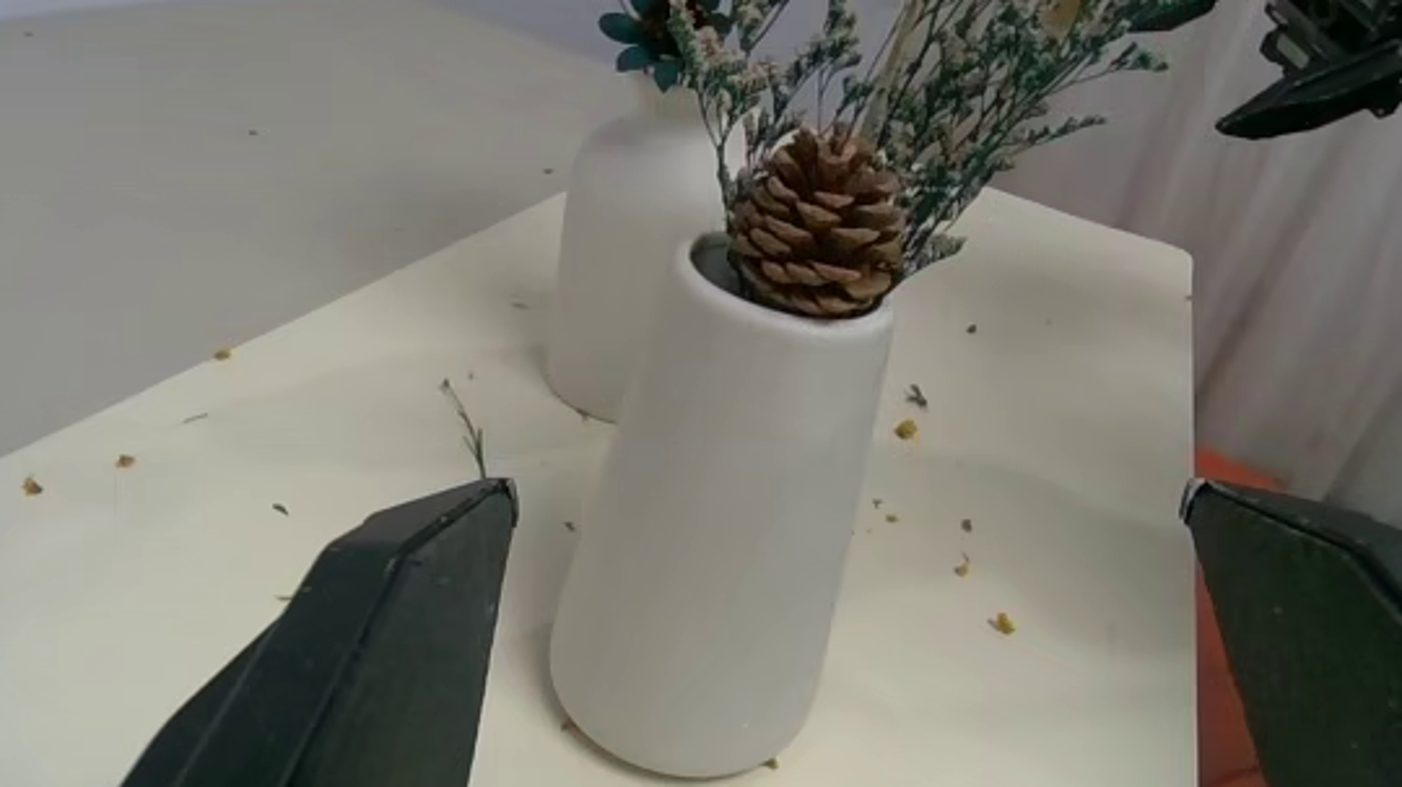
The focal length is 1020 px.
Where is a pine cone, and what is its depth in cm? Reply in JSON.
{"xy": [819, 219], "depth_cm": 21.4}
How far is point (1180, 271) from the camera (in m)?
0.757
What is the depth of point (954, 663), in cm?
34.5
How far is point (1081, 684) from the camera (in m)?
0.350
